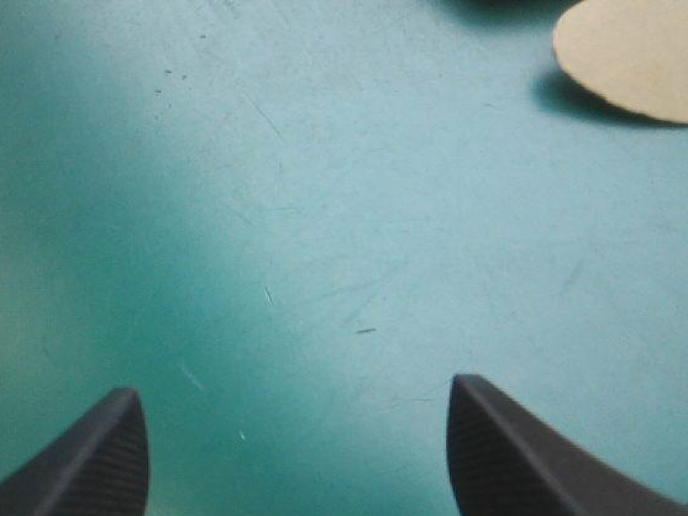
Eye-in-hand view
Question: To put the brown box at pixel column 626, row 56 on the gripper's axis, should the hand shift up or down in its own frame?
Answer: up

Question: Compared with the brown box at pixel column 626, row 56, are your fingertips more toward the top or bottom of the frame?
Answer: bottom

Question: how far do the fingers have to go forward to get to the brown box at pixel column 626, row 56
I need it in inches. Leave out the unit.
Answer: 8.9

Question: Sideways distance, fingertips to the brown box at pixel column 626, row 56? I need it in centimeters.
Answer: 17.1 right

